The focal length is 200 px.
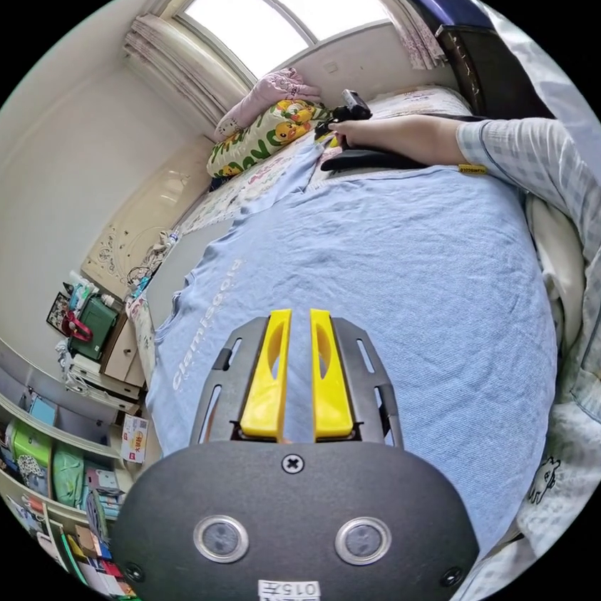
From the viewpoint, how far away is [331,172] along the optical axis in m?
0.56

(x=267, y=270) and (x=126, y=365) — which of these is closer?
(x=267, y=270)

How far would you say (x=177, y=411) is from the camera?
1.171 feet

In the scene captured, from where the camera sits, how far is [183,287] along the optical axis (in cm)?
69.0

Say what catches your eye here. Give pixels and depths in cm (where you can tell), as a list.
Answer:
- black garment [367, 161]: 44.6 cm
- blue long sleeve [396, 271]: 24.3 cm
- checked sleeve [524, 161]

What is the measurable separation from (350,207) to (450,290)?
266 millimetres

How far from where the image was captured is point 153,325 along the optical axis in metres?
0.77

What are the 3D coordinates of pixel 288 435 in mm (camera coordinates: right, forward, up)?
(-14, 200, -157)

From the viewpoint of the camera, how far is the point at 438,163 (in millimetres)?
297

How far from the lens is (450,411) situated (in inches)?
5.23

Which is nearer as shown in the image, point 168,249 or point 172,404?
point 172,404

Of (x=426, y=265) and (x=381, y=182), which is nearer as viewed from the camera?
(x=426, y=265)

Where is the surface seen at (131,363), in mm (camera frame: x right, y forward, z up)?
(-1773, 1579, -645)

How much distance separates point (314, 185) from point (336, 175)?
0.240 ft

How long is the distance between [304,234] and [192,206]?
2776 millimetres

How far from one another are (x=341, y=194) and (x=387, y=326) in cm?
34.2

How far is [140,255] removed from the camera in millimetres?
2010

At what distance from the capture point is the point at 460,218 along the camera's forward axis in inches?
8.65
